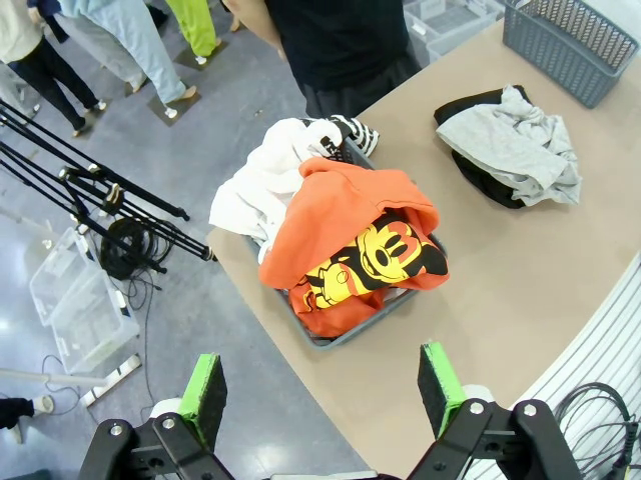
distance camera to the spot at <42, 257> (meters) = 2.0
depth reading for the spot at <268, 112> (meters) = 1.9
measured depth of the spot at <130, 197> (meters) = 1.9
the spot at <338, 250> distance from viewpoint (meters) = 0.4
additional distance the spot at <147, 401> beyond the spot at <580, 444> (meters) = 1.0
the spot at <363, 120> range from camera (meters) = 0.7
